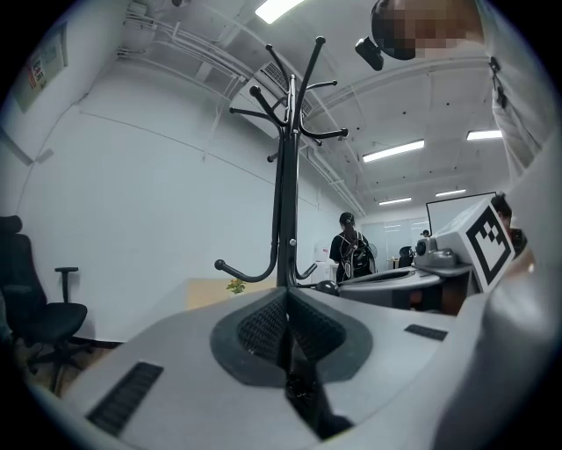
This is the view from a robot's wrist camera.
Prompt: What's the distance from my viewpoint to the point at [270, 110]? [cm] Reply in plain English.
Response: Looks like 22 centimetres.

Prompt: Estimate the distance between the camera and the point at [248, 229]. [cm] Reply in plain English.
Response: The camera is 163 centimetres from the point at [248, 229].

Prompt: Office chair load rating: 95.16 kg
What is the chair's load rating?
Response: The office chair's load rating is 95.16 kg.

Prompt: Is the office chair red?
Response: No, it's black.

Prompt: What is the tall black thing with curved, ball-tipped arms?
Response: It is a coat rack.

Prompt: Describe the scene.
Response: A wide-angle view shows a bright indoor room with white walls, ceiling lights and exposed pipes. A tall black rack with curved arms stands in front of the gripper, with an office chair on the left. People are on the right and in the background, near a desk.

